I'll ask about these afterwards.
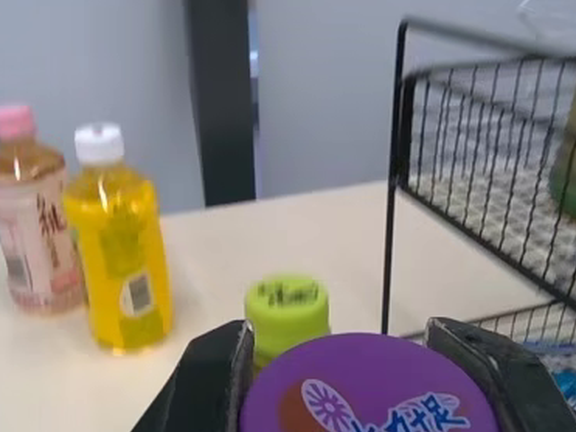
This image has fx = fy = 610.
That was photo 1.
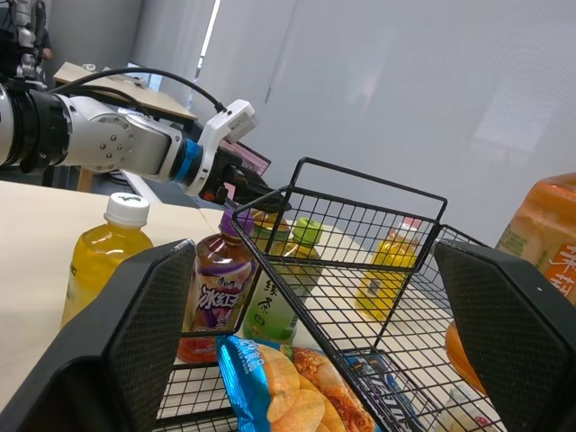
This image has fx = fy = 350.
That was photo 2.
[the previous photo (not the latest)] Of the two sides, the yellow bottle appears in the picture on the left.
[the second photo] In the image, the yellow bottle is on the left.
